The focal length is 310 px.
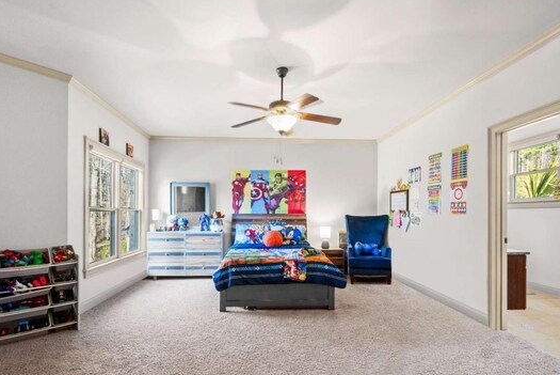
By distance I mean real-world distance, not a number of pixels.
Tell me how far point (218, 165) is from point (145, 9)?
3.99 metres

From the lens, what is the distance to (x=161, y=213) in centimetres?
604

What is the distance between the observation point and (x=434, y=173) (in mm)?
4364

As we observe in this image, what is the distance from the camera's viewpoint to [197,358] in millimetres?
2502

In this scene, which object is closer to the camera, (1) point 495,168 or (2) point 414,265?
(1) point 495,168

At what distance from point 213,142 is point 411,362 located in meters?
5.00

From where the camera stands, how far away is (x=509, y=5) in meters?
2.34

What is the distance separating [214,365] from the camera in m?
2.38

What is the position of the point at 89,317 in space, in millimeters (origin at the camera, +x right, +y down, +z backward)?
(-2187, 1491, -3426)

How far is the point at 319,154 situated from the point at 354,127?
1.08 meters

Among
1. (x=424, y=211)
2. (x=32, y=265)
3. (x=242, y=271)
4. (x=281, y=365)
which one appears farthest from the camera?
(x=424, y=211)

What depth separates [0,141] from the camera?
2955 millimetres

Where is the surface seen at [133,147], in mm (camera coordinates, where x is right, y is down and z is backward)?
(-2527, -674, -5325)

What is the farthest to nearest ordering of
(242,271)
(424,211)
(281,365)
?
(424,211), (242,271), (281,365)

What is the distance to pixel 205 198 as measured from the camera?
239 inches

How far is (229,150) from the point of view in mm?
6244

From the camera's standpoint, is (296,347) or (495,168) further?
(495,168)

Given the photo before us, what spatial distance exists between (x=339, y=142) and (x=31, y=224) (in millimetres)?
5223

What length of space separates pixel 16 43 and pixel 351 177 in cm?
541

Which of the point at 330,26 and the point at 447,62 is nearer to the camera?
the point at 330,26

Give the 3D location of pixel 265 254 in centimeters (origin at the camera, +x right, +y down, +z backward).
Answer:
(-20, 90, -410)

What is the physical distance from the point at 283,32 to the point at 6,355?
353 centimetres

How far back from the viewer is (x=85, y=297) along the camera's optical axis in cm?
366
